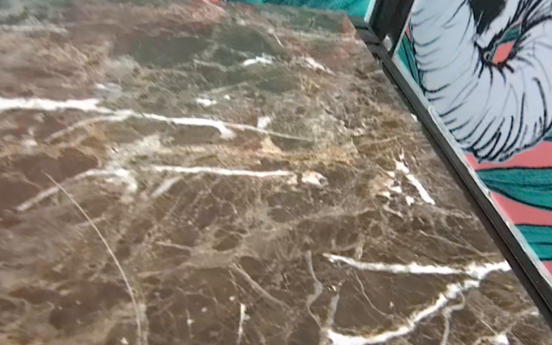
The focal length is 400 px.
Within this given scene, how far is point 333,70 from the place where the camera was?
350 mm

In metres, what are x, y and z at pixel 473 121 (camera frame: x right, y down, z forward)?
(0.188, -0.043, 0.378)

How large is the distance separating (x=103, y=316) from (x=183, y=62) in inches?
7.83

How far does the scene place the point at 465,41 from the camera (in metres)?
0.390

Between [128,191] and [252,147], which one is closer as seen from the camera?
[128,191]

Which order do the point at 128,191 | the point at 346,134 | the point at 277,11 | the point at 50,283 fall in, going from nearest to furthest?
the point at 50,283
the point at 128,191
the point at 346,134
the point at 277,11

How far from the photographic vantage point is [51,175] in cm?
22.1

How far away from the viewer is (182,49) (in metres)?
0.328

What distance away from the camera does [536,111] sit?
1.030 feet

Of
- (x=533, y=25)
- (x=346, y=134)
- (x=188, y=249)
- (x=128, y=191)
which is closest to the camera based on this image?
(x=188, y=249)

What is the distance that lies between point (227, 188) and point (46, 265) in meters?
0.098

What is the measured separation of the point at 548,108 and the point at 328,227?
8.20 inches

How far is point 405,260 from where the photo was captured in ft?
0.721

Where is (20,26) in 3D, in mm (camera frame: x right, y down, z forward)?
(-181, -93, 310)

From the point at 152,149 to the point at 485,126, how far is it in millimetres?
291

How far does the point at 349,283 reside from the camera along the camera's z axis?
20.3cm

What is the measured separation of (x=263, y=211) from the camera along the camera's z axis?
228 millimetres

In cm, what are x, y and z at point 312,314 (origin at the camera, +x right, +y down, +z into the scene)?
(1.8, 6.6, 18.7)

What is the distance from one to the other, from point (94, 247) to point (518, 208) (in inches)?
12.68

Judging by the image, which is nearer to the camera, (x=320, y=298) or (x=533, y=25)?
(x=320, y=298)

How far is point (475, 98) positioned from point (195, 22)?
260 mm

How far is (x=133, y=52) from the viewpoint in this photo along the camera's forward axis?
31.4 centimetres

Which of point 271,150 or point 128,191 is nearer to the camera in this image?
point 128,191
